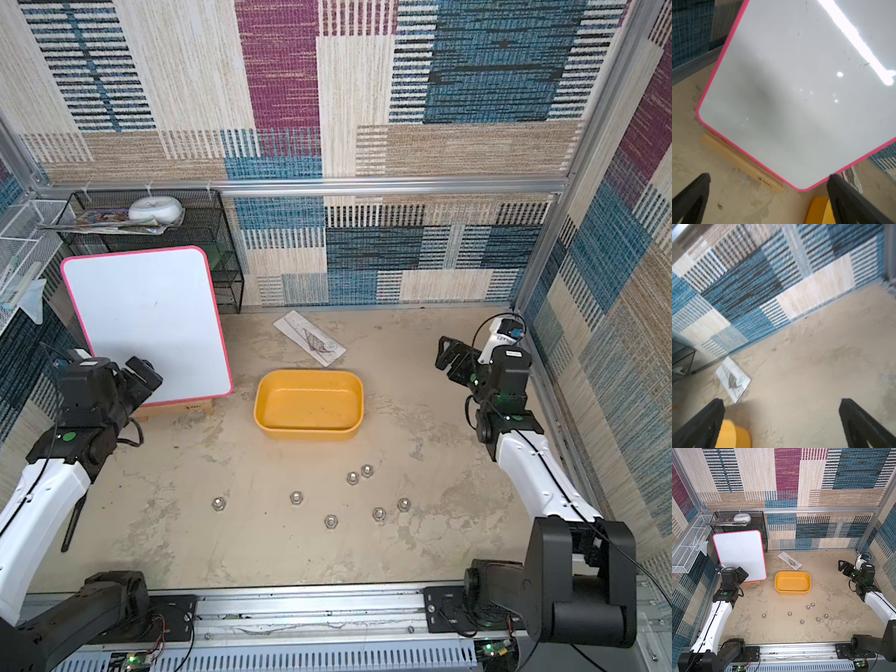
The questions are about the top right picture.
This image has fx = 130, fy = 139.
The actual length of the wooden strip near x=741, y=161 is close to nineteen centimetres.
